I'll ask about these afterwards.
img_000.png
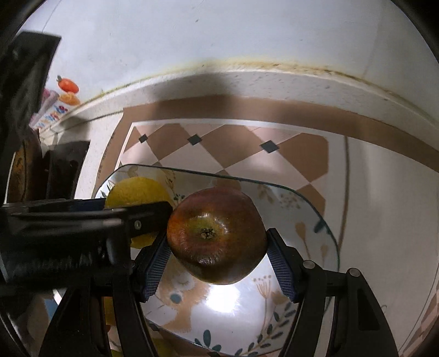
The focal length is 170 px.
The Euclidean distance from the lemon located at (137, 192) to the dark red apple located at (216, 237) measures 2.9 inches.
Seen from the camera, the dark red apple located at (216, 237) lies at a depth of 3.4 inches.
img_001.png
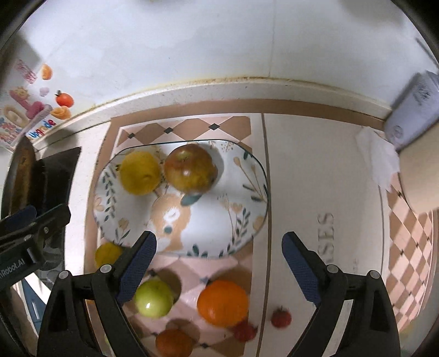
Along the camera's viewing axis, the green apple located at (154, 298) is 6.5 inches out.
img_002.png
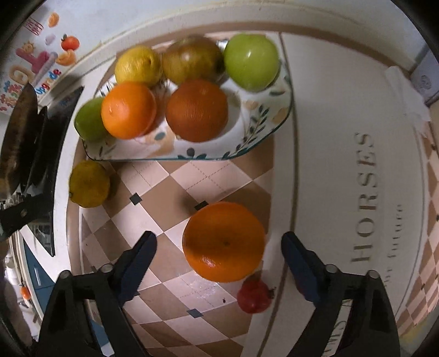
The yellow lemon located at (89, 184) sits 5.7 inches from the camera.
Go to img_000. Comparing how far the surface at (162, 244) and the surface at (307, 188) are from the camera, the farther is the surface at (307, 188).
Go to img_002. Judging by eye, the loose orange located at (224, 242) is 4.1 inches from the camera.
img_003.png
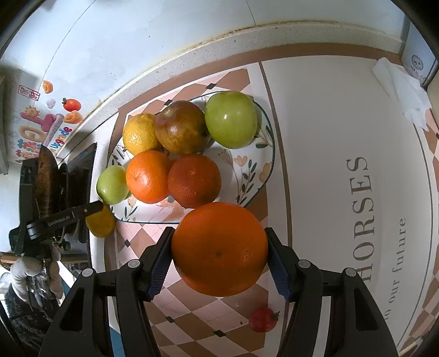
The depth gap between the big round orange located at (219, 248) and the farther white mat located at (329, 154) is 2.8 inches.
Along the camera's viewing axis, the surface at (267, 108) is 7.4 inches out.
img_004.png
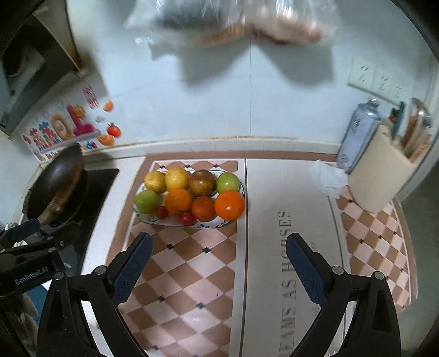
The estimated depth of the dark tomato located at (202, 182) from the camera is 14.5 inches.
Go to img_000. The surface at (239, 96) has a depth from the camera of 6.8 inches.
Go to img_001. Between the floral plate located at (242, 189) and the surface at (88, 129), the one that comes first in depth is the floral plate located at (242, 189).
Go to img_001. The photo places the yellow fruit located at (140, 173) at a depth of 7.8 inches.
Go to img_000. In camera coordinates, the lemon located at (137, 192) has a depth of 4.8 inches.
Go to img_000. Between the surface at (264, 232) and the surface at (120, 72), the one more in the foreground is the surface at (264, 232).
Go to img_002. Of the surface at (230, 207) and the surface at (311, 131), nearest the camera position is the surface at (230, 207).
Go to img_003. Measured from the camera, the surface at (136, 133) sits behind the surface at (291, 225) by 1.0 inches.
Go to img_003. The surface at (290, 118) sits 6.9 inches from the camera.
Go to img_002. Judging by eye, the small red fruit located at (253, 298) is 4.6 inches from the camera.
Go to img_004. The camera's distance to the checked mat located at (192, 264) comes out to 12.6 inches.
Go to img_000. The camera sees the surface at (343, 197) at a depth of 4.8 inches.
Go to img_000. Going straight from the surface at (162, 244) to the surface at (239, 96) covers 6.6 inches.
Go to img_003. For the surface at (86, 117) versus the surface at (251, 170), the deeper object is the surface at (86, 117).
